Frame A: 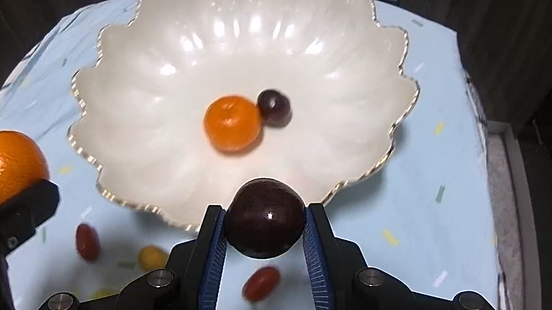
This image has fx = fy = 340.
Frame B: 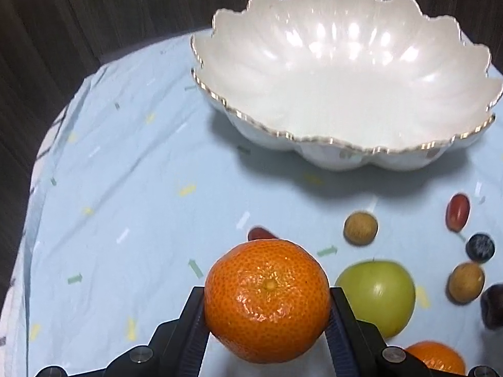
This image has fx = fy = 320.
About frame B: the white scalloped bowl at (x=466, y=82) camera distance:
24.7 centimeters
